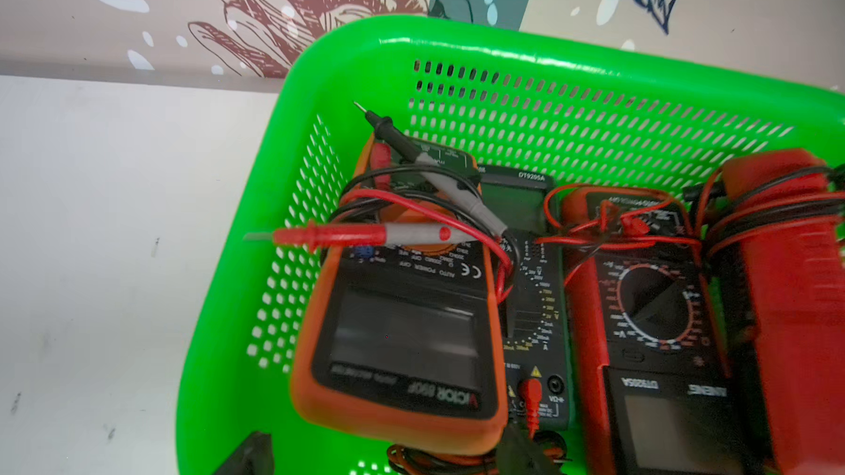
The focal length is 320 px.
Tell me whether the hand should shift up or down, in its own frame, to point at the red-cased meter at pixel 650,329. down
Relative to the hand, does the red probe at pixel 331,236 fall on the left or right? left
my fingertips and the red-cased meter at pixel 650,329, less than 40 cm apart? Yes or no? yes
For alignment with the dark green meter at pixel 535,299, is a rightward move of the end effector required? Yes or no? yes
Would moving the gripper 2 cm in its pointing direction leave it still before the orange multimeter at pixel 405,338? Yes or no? yes
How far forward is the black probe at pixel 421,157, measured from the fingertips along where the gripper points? 111 mm
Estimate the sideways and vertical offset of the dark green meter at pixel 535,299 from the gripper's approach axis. 95 mm to the right and 24 mm down
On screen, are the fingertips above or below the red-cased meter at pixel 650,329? below
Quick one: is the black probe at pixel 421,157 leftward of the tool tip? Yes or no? no
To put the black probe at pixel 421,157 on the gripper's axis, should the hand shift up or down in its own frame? up
